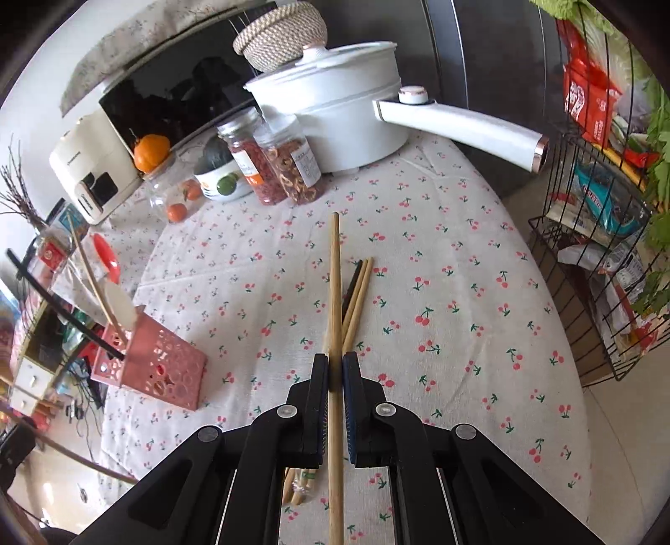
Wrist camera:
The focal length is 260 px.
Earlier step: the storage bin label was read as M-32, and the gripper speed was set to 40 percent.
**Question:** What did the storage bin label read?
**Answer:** The storage bin label read M-32.

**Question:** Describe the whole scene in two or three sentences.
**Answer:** A table covered in a white cloth with small red cherries fills the middle of the view, with thin wooden sticks lying on it near a black gripper. A white pot with a long handle, some jars and a cream-coloured appliance stand toward the back, and a pink perforated basket sits on the left. On the right, a black wire rack holds colourful packets and leafy greens.

**Question:** How much further from the camera does the point at (295, 261) appear to be than the point at (396, 453)?
**Answer:** 22.8 cm more distance.

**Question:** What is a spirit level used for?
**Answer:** A spirit level is used to check whether a surface is perfectly horizontal or vertical.

**Question:** Relative to the point at (458, 405), how far back does the loose chopsticks @ (356, 294) sit?
**Answer:** The loose chopsticks @ (356, 294) are farther by 7.6 cm.

**Question:** Tell me which of the point at (260, 99) and the point at (277, 388) is more distant from the lens.
**Answer:** The more distant is the point at (260, 99).

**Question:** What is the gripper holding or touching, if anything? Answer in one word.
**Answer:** Chopstick

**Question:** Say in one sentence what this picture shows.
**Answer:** A black two-jawed gripper reaches over a table with a cherry-print cloth, with a white pot, jars and a pink basket around it.

**Question:** Estimate the distance between the camera and the point at (284, 329).
**Answer:** Somewhere near 24.5 cm.

